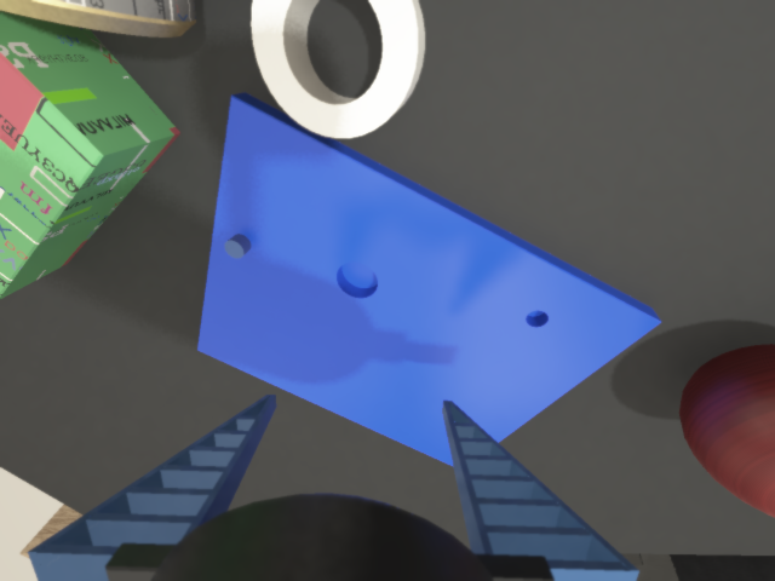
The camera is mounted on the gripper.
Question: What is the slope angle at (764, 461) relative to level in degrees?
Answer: about 50 degrees

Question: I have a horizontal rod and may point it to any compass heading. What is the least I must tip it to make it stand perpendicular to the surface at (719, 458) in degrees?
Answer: about 26 degrees

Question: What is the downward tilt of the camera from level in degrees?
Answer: about 53 degrees

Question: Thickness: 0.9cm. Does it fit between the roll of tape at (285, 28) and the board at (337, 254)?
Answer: no

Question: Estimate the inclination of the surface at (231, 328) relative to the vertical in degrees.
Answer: about 90 degrees

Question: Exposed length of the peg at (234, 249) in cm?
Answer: about 0.7cm

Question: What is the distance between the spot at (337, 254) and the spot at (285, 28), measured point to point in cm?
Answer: about 8.4cm

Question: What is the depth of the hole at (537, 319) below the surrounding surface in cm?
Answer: about 0.8cm

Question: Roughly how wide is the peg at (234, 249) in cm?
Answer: about 1.0cm

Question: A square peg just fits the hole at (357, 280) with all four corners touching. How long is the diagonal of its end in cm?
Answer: about 2.1cm

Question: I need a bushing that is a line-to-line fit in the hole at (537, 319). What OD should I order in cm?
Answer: about 1.0cm

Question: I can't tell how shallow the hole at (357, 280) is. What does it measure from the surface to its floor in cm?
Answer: about 0.9cm

